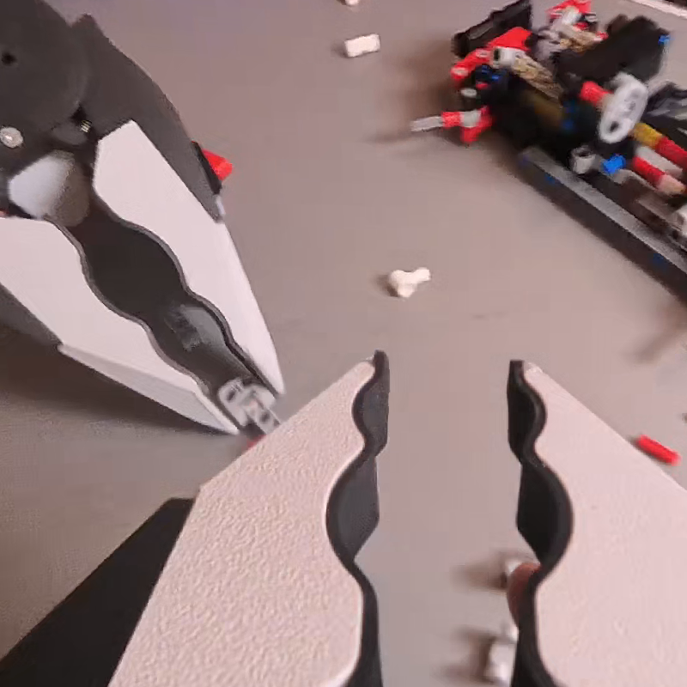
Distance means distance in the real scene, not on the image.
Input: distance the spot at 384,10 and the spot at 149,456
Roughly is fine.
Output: About 28 cm
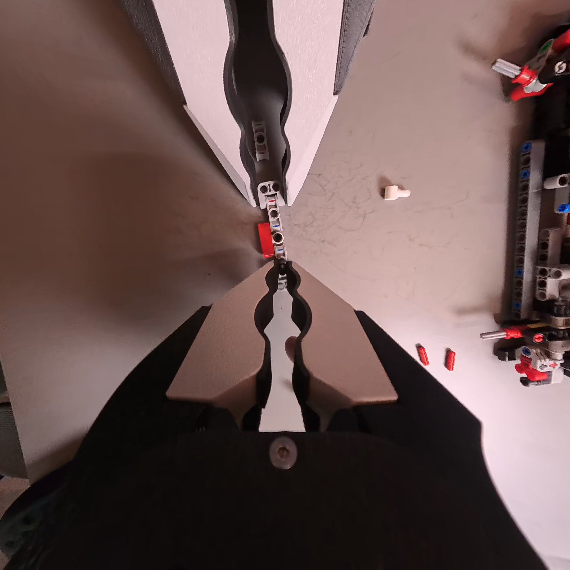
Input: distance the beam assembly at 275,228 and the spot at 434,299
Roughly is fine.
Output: About 13 cm
